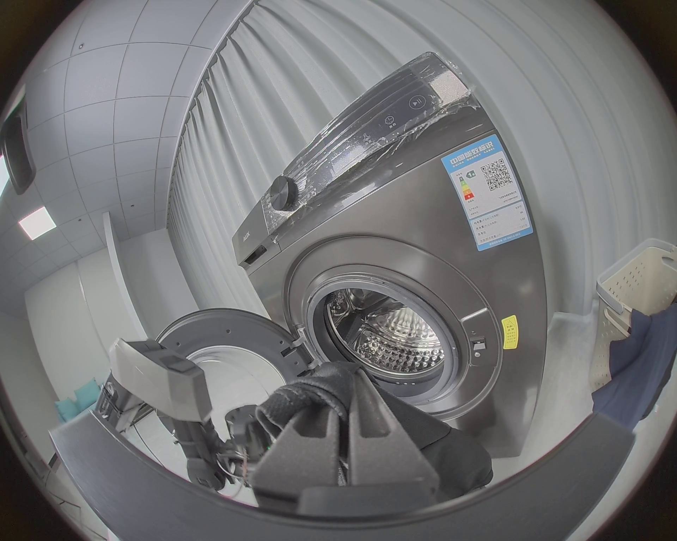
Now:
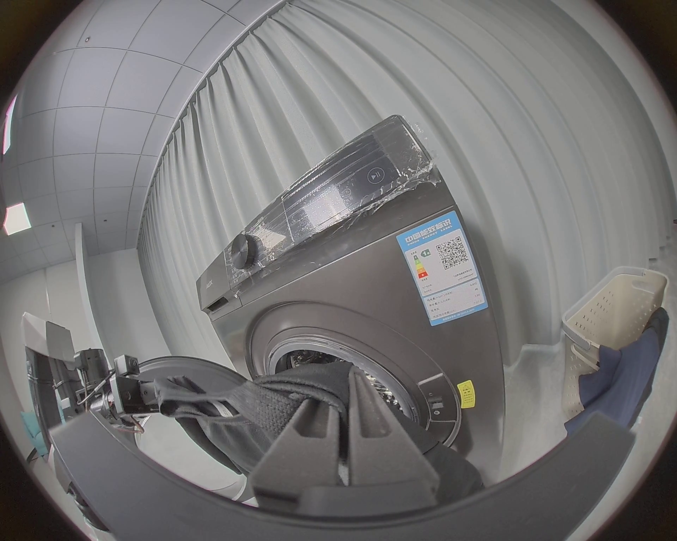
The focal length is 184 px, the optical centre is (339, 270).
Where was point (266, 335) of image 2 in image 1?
[305, 279]
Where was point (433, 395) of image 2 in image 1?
[475, 333]
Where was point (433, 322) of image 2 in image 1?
[480, 247]
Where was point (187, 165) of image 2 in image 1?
[208, 138]
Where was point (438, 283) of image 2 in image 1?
[484, 205]
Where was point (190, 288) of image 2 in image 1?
[221, 254]
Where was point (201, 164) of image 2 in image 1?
[223, 134]
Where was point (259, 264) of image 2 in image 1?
[300, 203]
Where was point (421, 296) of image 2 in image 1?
[468, 219]
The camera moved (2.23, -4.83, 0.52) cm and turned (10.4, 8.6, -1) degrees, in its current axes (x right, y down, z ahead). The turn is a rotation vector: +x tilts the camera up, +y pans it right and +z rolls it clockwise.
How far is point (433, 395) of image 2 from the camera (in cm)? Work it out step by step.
Match in image 1: (475, 333)
Lens distortion: too large to triangulate
Depth by eye ≈ 21.5 cm
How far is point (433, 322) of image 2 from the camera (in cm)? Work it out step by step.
Match in image 1: (480, 247)
Lens distortion: too large to triangulate
Depth by eye ≈ 19.1 cm
